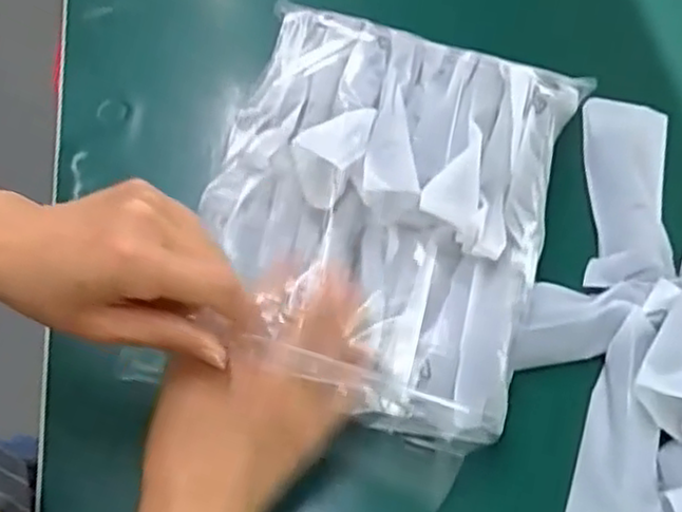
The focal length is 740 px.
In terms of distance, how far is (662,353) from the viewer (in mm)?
412

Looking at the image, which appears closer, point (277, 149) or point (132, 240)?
point (132, 240)

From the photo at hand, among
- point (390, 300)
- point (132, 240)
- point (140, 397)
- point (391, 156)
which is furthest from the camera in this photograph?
point (140, 397)

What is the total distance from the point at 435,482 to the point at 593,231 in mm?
195

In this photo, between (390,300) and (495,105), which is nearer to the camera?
(390,300)

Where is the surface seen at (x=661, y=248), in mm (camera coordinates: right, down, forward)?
(200, -5, 460)

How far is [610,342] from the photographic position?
0.445 meters

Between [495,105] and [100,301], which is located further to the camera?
[495,105]

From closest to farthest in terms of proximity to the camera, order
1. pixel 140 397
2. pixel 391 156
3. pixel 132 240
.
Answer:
pixel 132 240 < pixel 391 156 < pixel 140 397

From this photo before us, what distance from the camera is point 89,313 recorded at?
32.1 centimetres

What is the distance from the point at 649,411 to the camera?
407 mm

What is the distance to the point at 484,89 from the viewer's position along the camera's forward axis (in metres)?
0.467

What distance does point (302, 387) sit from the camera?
13.99 inches

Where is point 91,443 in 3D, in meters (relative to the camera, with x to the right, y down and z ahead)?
(-0.165, 0.124, 0.489)

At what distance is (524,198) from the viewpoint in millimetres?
437

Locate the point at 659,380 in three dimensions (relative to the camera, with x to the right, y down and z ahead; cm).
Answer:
(17.1, 6.7, 39.6)

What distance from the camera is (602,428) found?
0.426 m

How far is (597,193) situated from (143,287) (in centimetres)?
31.9

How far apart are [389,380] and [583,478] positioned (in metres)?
0.133

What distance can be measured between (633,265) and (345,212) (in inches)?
7.23

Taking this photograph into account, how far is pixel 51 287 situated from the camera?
317mm

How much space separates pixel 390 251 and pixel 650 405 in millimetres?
170

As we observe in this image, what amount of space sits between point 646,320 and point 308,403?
0.713ft
